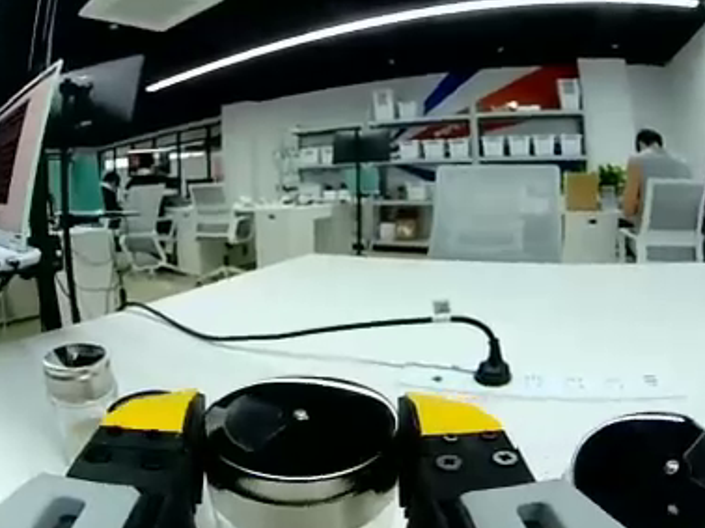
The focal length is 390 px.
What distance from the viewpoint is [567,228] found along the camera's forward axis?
2355mm

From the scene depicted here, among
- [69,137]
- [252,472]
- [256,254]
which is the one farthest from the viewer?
[256,254]

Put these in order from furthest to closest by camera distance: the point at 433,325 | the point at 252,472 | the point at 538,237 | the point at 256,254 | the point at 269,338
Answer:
1. the point at 256,254
2. the point at 538,237
3. the point at 433,325
4. the point at 269,338
5. the point at 252,472

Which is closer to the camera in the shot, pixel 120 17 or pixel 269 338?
pixel 269 338

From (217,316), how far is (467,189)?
100.5 centimetres

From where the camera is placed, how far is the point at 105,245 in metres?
1.844

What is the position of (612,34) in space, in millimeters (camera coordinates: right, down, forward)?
(3298, -2587, 3400)

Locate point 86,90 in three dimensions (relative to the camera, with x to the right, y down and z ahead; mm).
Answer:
(-1188, -763, 1351)

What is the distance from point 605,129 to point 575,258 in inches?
102.56

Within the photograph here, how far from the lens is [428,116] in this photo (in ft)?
15.947

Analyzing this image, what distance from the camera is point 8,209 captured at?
37.4cm

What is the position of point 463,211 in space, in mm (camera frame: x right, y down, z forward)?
(382, -171, 1303)

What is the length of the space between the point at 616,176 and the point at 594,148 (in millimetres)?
1945

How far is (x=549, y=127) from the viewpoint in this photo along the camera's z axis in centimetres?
421.4

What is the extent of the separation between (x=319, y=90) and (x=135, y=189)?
3.505 m

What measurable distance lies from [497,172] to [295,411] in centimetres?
128.8

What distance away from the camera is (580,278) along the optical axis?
691mm

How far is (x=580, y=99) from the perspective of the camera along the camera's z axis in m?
3.924

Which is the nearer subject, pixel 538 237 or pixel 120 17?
pixel 538 237

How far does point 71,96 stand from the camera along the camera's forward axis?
1307 millimetres

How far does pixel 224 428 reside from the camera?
0.095 metres

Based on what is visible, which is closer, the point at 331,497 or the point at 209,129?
the point at 331,497

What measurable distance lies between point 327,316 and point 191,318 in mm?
200
